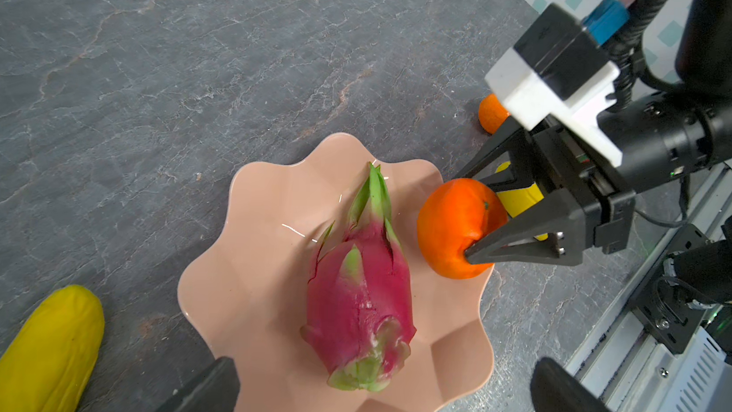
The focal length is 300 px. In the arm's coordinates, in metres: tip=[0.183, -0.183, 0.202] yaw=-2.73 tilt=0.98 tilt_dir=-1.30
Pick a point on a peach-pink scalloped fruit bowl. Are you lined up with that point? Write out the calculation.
Peach-pink scalloped fruit bowl: pixel (270, 273)
Where the gripper would land, going straight down: (342, 380)
Offset right in the image ≈ -0.065 m
Offset up in the image ≈ 0.081 m
Image right, in the arm's axes = (cos(yaw), sin(yaw)) = (cos(-2.73), sin(-2.73)) = (-0.916, -0.400)
Image up, in the arm's axes = (-sin(yaw), cos(yaw)) = (0.400, -0.916)
Move = offset right × image right + offset up × image up = -0.065 × (-0.916, -0.400) + 0.081 × (0.400, -0.916) = (0.092, -0.048) m
New position = tip + move = (0.183, -0.183) + (0.092, -0.048) = (0.275, -0.231) m
Distance to move = √(0.092² + (-0.048)²) = 0.104 m
Lined up (within 0.02 m)? 0.104 ≥ 0.02, so no
